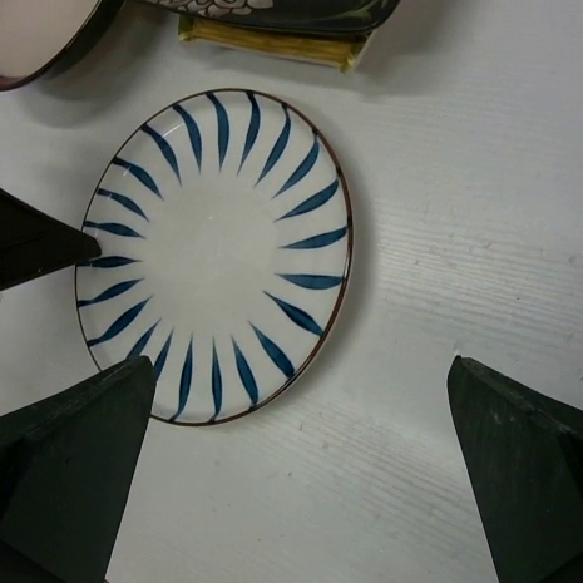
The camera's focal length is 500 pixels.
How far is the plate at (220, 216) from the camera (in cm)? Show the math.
Real span ≈ 20.5 cm
Opposite edges: (187, 424), (241, 90)
Span in pixels = √((241 − 187)² + (424 − 90)²) = 338 px
Depth = focal length × real span / span in pixels = 500 × 20.5 / 338 = 30.3 cm
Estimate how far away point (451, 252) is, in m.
0.24
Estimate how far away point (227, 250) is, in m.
0.30
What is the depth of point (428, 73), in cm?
25.6
